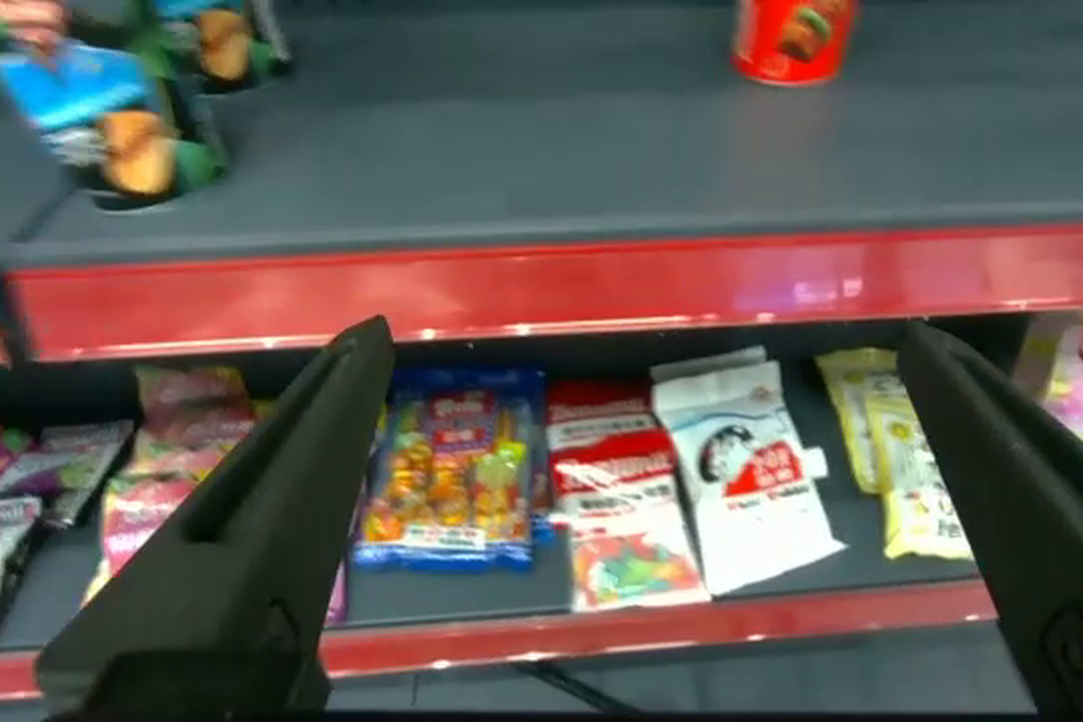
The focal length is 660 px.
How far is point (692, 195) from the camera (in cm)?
30.9
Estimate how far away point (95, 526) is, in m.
0.64
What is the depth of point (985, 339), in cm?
77.9
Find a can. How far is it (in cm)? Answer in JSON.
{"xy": [791, 31], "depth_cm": 37.6}
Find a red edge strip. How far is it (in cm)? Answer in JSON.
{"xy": [382, 650], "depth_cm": 58.4}
